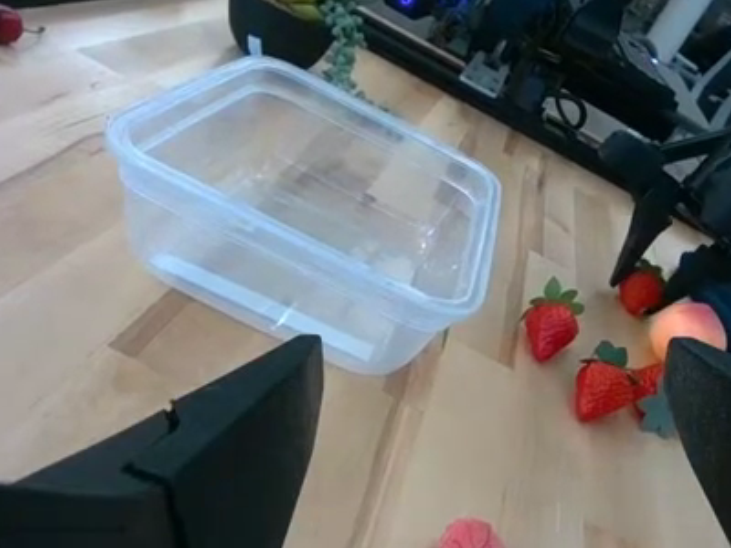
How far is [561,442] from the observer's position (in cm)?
29.8

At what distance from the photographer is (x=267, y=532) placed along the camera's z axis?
0.085 metres

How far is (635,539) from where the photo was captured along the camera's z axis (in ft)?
0.872

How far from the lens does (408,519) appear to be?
23.4 centimetres

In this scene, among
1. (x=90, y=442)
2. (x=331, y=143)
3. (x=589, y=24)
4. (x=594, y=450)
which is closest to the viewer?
(x=90, y=442)

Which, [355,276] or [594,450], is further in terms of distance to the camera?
[594,450]

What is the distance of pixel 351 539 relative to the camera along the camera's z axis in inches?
8.66

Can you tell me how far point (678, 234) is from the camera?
626 mm

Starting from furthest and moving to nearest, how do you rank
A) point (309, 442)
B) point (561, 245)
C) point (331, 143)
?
1. point (561, 245)
2. point (331, 143)
3. point (309, 442)

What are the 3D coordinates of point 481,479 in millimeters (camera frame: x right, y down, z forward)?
(52, 92, 262)

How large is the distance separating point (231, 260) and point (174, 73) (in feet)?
0.836

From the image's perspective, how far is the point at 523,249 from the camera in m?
0.453

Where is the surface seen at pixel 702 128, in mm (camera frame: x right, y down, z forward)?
(534, -231, 869)

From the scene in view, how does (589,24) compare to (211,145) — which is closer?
(211,145)

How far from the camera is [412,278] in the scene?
1.172 feet

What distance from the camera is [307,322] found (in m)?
0.270

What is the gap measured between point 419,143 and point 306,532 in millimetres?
236

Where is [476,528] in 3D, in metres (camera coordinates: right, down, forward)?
(0.043, 0.098, 0.225)

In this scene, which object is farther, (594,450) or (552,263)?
(552,263)

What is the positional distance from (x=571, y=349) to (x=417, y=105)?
344 millimetres

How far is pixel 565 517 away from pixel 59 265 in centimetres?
24.9

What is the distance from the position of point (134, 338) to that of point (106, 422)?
0.136 feet

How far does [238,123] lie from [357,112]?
0.071 m
